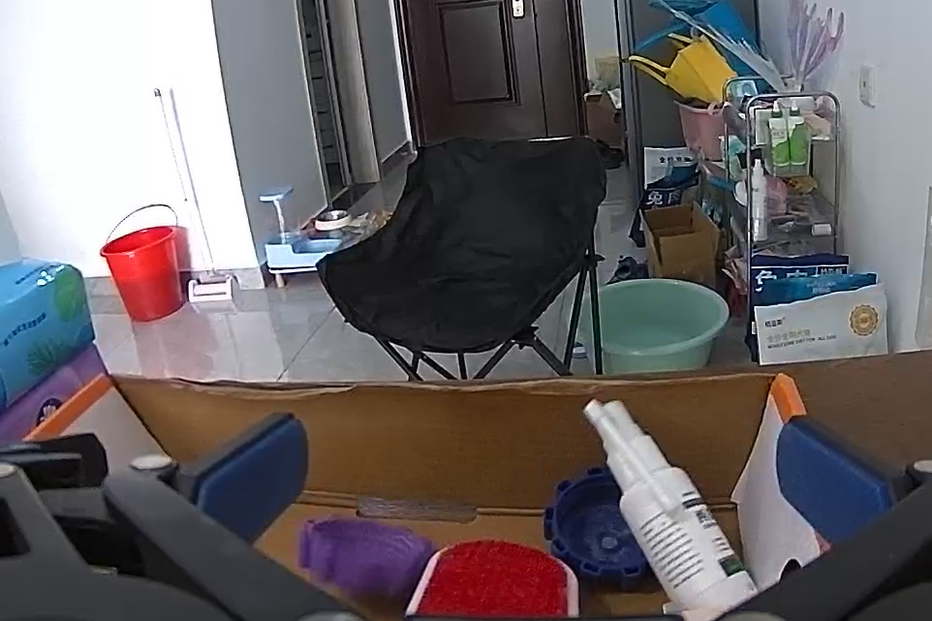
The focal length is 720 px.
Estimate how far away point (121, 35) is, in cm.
231.3
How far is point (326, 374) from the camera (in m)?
2.018
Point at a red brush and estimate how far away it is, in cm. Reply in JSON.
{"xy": [470, 580], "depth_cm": 22.2}
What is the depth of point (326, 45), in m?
3.574
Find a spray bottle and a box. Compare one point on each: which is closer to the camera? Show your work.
Spray bottle: pixel (674, 527), depth ~ 24.0 cm
Box: pixel (685, 238), depth ~ 201.8 cm
Compare the depths: 24.0 < 201.8
Closer: spray bottle
